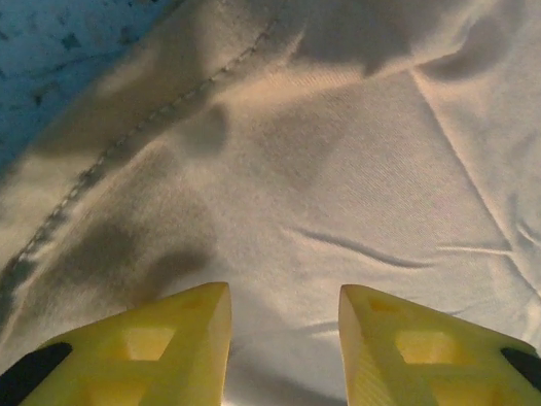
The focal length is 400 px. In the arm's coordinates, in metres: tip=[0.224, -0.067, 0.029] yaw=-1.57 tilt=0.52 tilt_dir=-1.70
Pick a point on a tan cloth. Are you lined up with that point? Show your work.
Tan cloth: at (371, 107)
Going straight down, the gripper lands at: (249, 254)
Gap right in the picture ≈ 0.035 m
Gap up in the picture ≈ 0.035 m
Picture right, in the arm's axes = (cos(yaw), sin(yaw)) = (cos(-1.57), sin(-1.57)) = (0.001, -1.000)
Picture up, in the arm's axes = (-sin(yaw), cos(yaw)) = (1.000, 0.001)
Move = gap right * picture right + gap up * picture up = 0.035 * (0.001, -1.000) + 0.035 * (1.000, 0.001) = (0.035, -0.035) m
Target = tip + move = (0.224, -0.067) + (0.035, -0.035) = (0.259, -0.102) m
Length of the move = sqrt(0.035^2 + (-0.035)^2) = 0.049 m
Lined up (within 0.02 m)? 0.049 >= 0.02, so no
